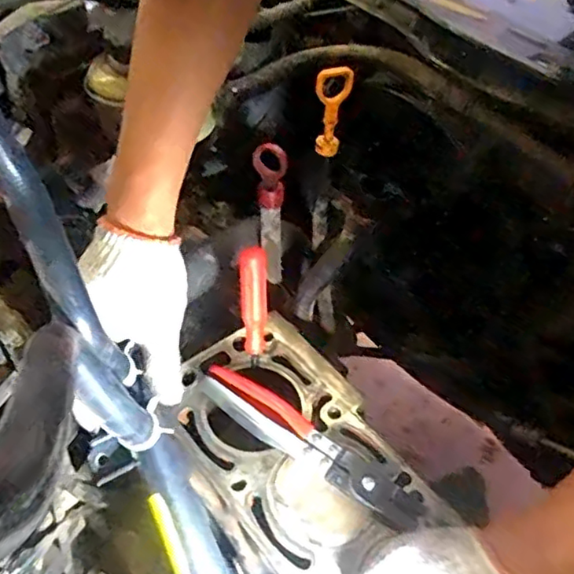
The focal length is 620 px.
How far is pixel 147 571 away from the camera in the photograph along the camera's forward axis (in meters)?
0.537

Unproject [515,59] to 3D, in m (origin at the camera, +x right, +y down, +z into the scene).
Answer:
(0.231, -0.231, 0.612)

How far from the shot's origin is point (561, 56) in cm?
59.6

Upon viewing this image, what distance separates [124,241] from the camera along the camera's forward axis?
17.75 inches

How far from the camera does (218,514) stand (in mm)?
511

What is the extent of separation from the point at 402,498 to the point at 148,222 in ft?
0.938

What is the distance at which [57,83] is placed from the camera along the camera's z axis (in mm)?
593

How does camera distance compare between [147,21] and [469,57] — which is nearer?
[147,21]

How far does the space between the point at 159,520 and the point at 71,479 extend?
15.0cm

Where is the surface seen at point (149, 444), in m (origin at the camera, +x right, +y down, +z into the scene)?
(-0.098, 0.112, 0.443)

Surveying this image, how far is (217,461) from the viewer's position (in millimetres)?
510

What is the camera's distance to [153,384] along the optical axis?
44.9 centimetres

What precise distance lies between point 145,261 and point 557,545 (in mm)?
325

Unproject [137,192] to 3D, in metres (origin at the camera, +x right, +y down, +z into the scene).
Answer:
(-0.108, -0.069, 0.443)

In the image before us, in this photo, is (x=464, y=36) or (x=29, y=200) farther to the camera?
(x=464, y=36)

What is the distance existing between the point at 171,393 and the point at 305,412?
13.3 centimetres

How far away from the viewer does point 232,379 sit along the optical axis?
0.536m

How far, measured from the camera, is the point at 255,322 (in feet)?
1.755

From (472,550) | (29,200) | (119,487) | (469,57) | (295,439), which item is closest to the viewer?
(29,200)

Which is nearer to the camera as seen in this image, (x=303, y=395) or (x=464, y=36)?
(x=303, y=395)

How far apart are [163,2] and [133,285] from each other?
0.204m

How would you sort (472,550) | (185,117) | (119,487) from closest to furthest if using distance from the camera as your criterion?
(472,550)
(185,117)
(119,487)

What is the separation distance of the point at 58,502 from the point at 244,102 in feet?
1.454
